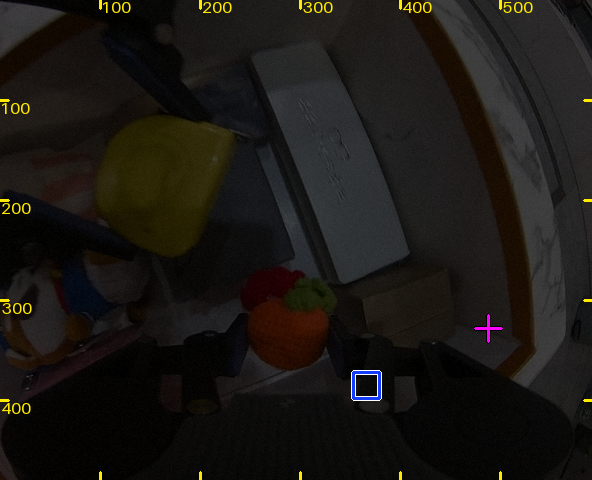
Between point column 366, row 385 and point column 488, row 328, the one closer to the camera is point column 366, row 385.
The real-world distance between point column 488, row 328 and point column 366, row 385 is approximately 13.1 centimetres.
